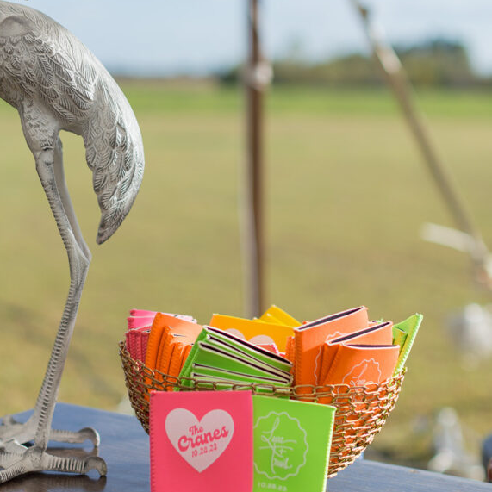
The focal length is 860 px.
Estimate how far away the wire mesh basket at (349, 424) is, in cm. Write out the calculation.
Opposite edges: (121, 364), (398, 399)
True span ≈ 26.5 cm
Span in pixels = sqrt((398 - 121)^2 + (399 - 364)^2) = 279 px
Depth = focal length * true span / span in pixels = 860 * 26.5 / 279 = 81.7 cm
